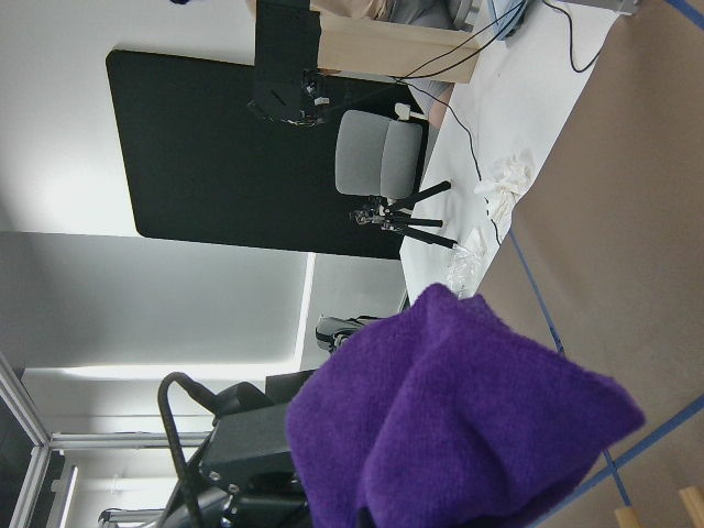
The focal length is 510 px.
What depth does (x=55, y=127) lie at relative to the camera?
2830 millimetres

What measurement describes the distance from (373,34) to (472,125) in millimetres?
331

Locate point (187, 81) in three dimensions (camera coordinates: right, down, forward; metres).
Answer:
(-0.860, -0.936, 2.637)

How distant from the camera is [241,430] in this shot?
0.949 ft

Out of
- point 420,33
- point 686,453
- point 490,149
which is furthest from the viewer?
point 420,33

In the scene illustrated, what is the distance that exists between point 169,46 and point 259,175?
81.5 centimetres

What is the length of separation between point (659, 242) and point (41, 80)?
3.024 metres

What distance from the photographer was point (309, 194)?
3.094 m

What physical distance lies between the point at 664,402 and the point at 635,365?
5.2cm

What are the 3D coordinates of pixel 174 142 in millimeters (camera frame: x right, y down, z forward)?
(-1009, -676, 2867)

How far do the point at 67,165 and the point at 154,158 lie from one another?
0.545m

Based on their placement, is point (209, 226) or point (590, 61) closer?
point (590, 61)

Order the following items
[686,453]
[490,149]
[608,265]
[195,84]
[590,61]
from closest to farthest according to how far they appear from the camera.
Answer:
[686,453], [608,265], [590,61], [490,149], [195,84]

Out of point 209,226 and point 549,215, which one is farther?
point 209,226

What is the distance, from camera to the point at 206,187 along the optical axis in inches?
120.67

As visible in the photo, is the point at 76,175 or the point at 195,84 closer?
the point at 195,84

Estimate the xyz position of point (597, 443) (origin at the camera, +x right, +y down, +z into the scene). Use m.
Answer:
(0.075, 0.056, 0.155)

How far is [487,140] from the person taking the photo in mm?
1196

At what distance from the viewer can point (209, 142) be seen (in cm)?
286.4

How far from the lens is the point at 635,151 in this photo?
576 mm

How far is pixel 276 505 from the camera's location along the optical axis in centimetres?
28.5

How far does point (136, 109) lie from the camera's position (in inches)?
107.60

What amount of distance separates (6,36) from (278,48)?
6.805ft
